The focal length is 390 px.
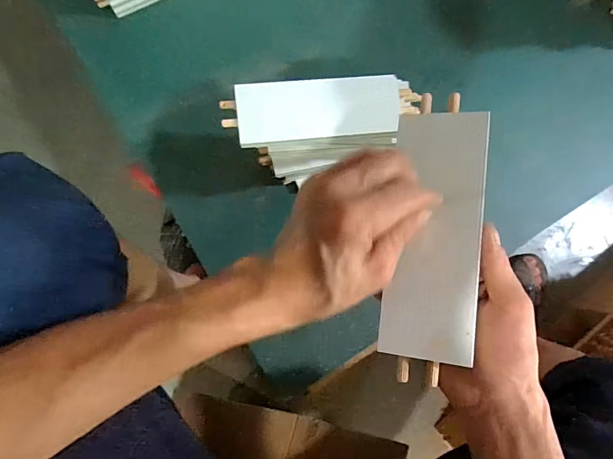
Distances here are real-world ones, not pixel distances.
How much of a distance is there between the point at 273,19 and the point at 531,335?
679mm

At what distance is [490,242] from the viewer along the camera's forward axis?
263mm

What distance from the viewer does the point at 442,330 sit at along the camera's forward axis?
26.5 cm

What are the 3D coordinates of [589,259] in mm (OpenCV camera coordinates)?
(599, 63, 785)

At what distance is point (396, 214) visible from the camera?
225 millimetres

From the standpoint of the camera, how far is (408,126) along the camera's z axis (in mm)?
285

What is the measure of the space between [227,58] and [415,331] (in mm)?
592

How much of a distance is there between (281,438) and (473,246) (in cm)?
29.6

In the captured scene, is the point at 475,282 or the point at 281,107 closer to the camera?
the point at 475,282

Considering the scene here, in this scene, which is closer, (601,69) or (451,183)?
(451,183)

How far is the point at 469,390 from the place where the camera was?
0.846 ft

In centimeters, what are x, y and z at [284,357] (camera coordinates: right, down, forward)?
(-3.2, 19.6, 60.6)

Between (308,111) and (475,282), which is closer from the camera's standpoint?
(475,282)

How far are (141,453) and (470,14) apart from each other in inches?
33.45

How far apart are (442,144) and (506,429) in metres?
0.20

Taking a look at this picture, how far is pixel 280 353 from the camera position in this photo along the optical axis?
606 mm

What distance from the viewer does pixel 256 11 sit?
71.1 cm

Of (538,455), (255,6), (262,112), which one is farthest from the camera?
(255,6)

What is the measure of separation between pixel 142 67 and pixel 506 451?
26.75 inches

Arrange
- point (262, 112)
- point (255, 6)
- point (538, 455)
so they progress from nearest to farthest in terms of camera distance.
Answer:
point (538, 455)
point (262, 112)
point (255, 6)

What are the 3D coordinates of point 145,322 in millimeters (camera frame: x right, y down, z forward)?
(-94, 55, 242)

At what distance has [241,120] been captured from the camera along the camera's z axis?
420 mm

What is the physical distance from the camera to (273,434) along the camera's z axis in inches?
16.45
